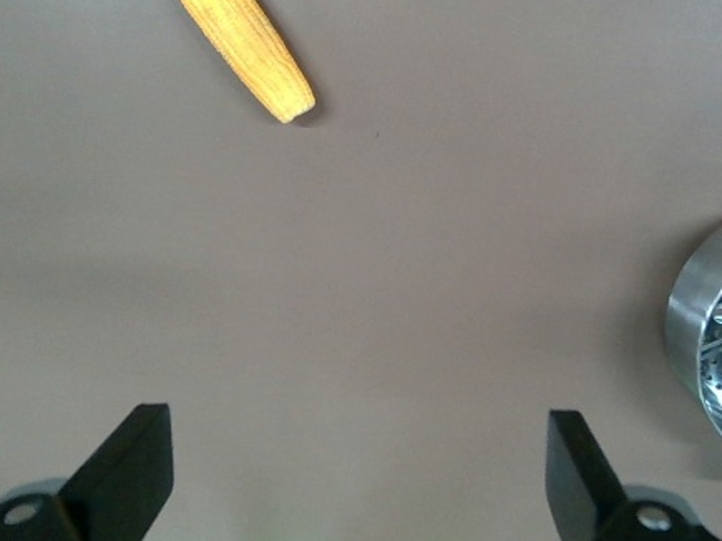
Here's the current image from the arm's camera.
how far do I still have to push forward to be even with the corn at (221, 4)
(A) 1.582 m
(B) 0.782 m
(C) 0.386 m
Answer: C
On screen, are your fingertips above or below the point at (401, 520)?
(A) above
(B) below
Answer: A
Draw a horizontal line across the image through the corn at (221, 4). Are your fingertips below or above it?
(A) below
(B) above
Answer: A
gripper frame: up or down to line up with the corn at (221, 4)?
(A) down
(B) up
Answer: B
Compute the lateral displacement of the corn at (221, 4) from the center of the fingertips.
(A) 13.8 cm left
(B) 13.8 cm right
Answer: A
